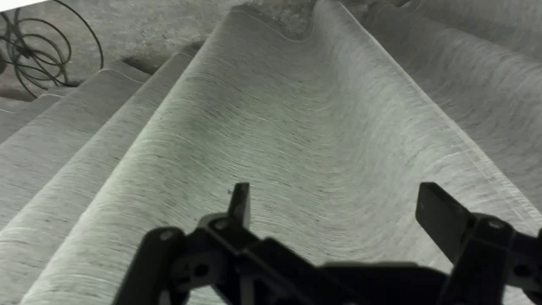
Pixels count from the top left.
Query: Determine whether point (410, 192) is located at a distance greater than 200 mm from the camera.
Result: yes
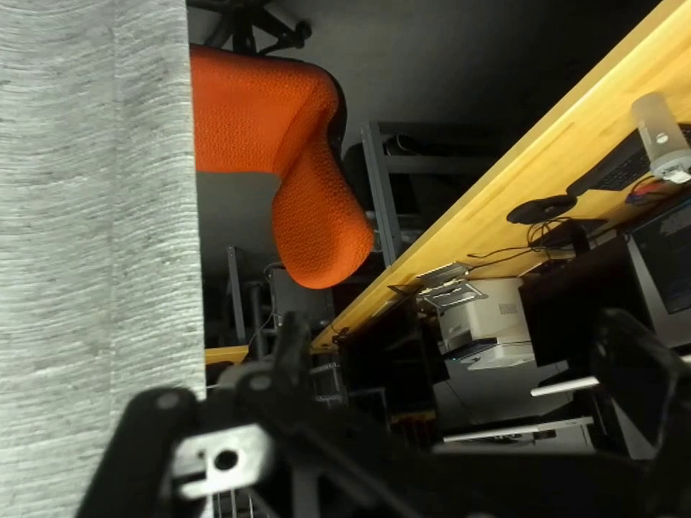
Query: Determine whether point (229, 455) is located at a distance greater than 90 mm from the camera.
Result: yes
